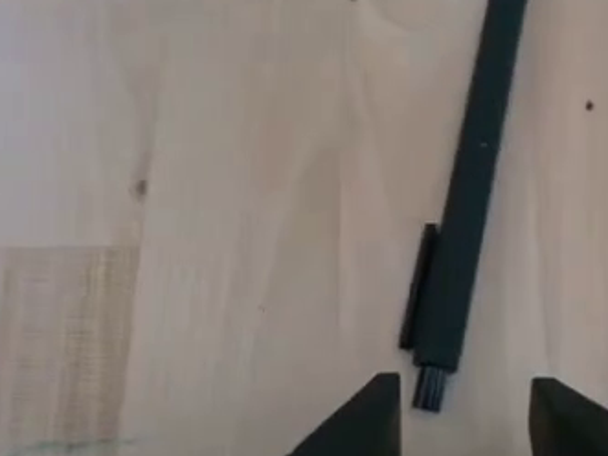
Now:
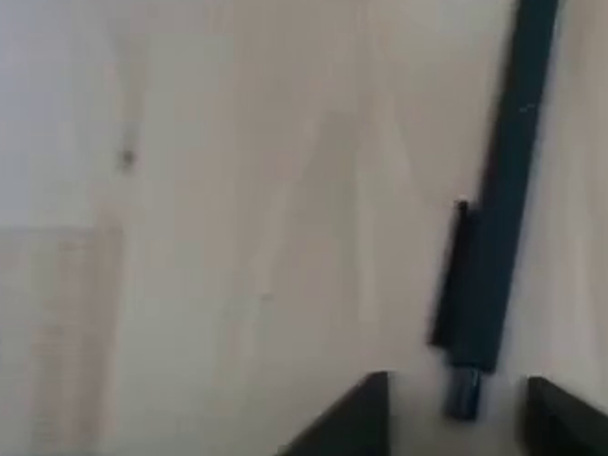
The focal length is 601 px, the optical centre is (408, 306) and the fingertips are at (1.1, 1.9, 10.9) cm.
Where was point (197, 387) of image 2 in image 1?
[204, 385]
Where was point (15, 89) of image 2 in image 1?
[42, 121]
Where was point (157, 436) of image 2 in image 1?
[170, 427]
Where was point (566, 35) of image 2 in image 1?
[521, 78]
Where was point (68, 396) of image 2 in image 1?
[92, 392]
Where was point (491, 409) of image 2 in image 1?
[451, 406]
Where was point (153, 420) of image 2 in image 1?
[167, 413]
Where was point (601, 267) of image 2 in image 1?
[549, 280]
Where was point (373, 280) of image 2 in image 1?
[353, 292]
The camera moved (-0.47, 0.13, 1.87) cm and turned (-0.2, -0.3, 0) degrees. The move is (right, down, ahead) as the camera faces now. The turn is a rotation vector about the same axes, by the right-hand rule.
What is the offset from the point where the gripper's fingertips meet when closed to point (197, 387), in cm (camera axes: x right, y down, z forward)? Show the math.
Match in image 1: (204, 385)
Lens distortion: small, but the shift is too small to rely on once the turn is undone
Estimated depth ≈ 11.2 cm
Right of the camera = (x − centre x) × depth / focal length = (197 − 408) × 11.2 / 601 = -3.9 cm
Down from the camera = (y − centre y) × depth / focal length = (387 − 306) × 11.2 / 601 = 1.5 cm
Offset = (right, down, depth) − fingertips = (-3.9, 1.5, 11.2) − (1.1, 1.9, 10.9) = (-5.0, -0.4, 0.3) cm
If I closed now, would that point be between the fingertips? no
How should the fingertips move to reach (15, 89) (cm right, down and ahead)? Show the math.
Match in image 1: (42, 121)
Lens distortion: small
With the camera's turn undone = (42, 121) rotated by (0.2, 0.3, 0) degrees = (46, 119)
Parallax in x = 46 − 15 = 31 px
Pixels from centre = 46 − 408 = -362 px
Depth = (focal length × move right − pixels from centre × move ahead) / parallax = (601 × (-0.47) − (-362) × 1.87) / 31 = (-282.47 − (-676.94)) / 31 = 394.47 / 31 = 12.7 cm
Right of the camera = (x − centre x) × depth / focal length = (15 − 408) × 12.7 / 601 = -8.3 cm
Down from the camera = (y − centre y) × depth / focal length = (89 − 306) × 12.7 / 601 = -4.6 cm
Offset = (right, down, depth) − fingertips = (-8.3, -4.6, 12.7) − (1.1, 1.9, 10.9) = (-9.4, -6.5, 1.8) cm
If I closed now, would that point be between the fingertips? no
